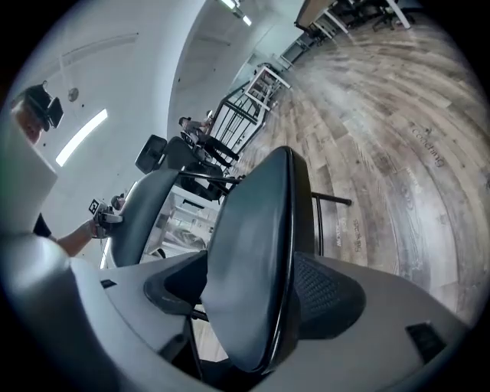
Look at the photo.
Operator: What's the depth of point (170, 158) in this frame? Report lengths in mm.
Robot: 892 millimetres
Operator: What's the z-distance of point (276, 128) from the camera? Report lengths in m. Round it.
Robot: 1.48 metres
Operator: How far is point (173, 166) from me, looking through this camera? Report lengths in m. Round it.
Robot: 0.94 metres
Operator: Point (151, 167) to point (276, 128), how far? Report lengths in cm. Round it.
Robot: 157 centimetres
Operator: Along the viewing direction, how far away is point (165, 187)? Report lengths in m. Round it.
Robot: 0.40 metres
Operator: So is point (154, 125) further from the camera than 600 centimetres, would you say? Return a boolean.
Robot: False
